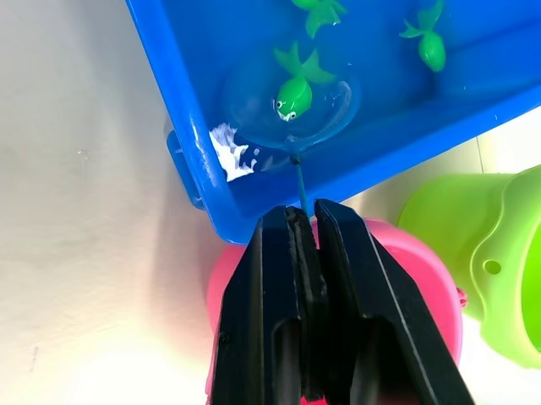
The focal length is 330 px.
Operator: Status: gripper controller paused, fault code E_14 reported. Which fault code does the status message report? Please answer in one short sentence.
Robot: The reported fault code is E_14.
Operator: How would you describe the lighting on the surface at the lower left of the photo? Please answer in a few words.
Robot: Very bright, with glare
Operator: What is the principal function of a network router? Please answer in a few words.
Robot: Forwarding data packets between networks
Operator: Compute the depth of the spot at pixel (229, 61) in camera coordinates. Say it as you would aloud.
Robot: Eighteen centimetres.
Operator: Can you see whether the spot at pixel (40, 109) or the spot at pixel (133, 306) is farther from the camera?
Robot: The spot at pixel (133, 306).
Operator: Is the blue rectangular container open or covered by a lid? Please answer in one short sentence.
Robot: The blue rectangular container is open.
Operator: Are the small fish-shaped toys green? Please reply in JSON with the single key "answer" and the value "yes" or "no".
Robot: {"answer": "yes"}
